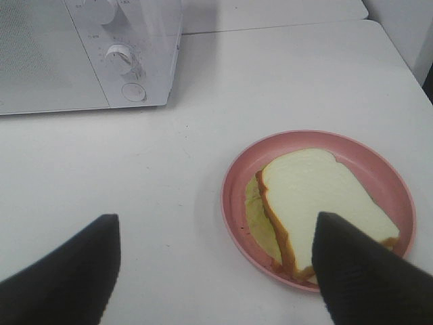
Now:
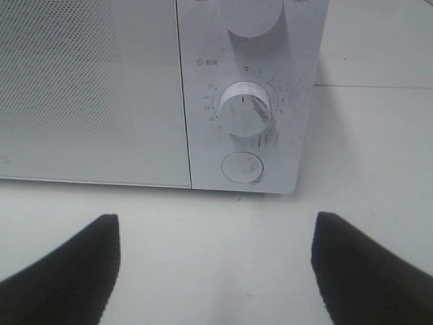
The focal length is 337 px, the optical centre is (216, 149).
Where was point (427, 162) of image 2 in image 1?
[259, 78]
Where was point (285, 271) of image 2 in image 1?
[158, 143]
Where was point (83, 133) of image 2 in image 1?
[40, 82]
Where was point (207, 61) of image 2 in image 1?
[93, 36]
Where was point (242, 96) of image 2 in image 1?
[113, 53]
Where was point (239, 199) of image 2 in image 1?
[141, 112]
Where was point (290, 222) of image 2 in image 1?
[167, 120]
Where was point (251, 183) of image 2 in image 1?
[142, 100]
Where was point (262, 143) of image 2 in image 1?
[139, 77]
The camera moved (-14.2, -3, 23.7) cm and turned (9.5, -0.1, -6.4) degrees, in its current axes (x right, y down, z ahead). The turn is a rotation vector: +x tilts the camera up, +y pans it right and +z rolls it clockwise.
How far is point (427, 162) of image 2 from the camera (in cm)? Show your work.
In image 1: (259, 78)
Lens distortion: small
With the camera's turn undone = (259, 78) rotated by (-9.5, 0.1, 6.4) degrees = (263, 140)
Shift in x = 263 - 427 = -164 px
Pixels from centre = 263 - 216 = 47 px
Depth = (focal length · move right - pixels from centre · move ahead) / shift = (337 · (-14.2) - 47 · 23.7) / (-164) = (-4785.4 - 1113.9) / (-164) = -5899.3 / (-164) = 36.0 cm
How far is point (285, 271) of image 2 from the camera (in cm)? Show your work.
In image 1: (158, 143)
Lens distortion: small
With the camera's turn undone = (158, 143) rotated by (-9.5, 0.1, 6.4) degrees = (156, 193)
Shift in x = 156 - 285 = -129 px
Pixels from centre = 156 - 216 = -60 px
Depth = (focal length · move right - pixels from centre · move ahead) / shift = (337 · (-14.2) - (-60) · 23.7) / (-129) = (-4785.4 - (-1422)) / (-129) = -3363.4 / (-129) = 26.1 cm
